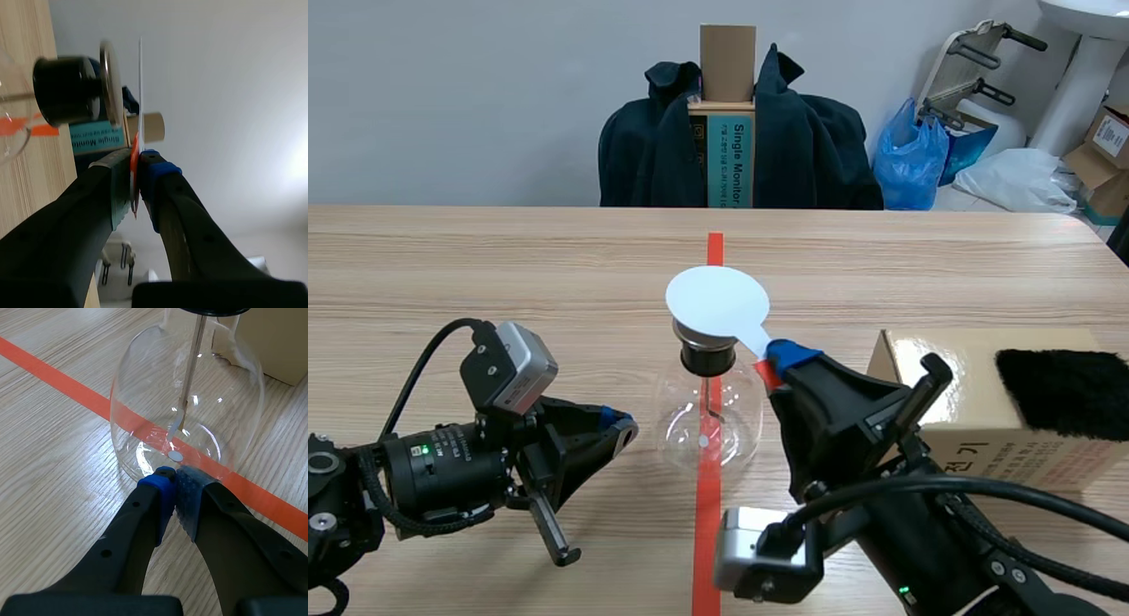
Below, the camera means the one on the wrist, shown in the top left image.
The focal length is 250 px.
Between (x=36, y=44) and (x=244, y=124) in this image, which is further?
(x=244, y=124)

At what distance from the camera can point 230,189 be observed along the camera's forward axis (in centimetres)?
167.4

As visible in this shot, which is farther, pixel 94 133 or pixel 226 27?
pixel 226 27

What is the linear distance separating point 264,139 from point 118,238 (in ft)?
4.541

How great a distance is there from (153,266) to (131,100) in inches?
79.16

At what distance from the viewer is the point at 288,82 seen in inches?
42.29

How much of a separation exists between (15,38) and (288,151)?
4.745 feet

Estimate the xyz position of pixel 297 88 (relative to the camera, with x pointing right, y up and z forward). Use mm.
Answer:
(644, 295, 1097)

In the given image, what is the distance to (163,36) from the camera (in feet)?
2.950

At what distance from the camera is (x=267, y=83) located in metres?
1.070

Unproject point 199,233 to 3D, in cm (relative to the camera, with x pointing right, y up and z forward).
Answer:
(1.3, -2.2, 6.8)

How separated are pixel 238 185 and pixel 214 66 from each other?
0.915 m

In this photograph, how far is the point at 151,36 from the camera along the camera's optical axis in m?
0.897

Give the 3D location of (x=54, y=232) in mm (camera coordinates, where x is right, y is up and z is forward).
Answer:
(-26, -21, 67)

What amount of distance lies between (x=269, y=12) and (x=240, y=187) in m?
1.092

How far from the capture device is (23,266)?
2.17 inches

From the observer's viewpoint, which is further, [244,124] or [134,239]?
[134,239]

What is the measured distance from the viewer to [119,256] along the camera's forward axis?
7.008ft

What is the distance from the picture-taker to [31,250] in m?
0.060

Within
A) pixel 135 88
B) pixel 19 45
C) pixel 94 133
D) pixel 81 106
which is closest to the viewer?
pixel 81 106

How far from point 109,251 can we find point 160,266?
0.526 metres

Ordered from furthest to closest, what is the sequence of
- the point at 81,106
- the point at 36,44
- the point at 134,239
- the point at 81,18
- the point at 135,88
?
the point at 134,239 → the point at 135,88 → the point at 81,18 → the point at 36,44 → the point at 81,106

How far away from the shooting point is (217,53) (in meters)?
0.957
